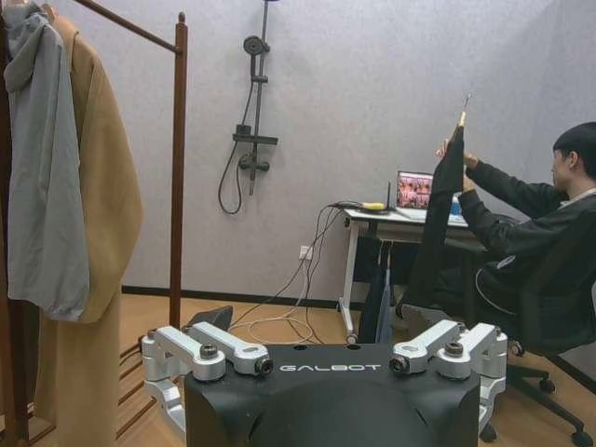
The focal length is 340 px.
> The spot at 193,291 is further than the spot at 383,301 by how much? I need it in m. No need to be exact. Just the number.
0.6
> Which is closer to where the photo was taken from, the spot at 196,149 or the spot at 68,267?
spot at 68,267
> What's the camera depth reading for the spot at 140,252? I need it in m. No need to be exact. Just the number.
2.1
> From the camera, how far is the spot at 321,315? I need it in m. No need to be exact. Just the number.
2.1
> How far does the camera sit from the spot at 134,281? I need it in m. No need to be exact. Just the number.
2.1
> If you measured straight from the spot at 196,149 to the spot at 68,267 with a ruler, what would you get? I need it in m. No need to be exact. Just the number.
1.4
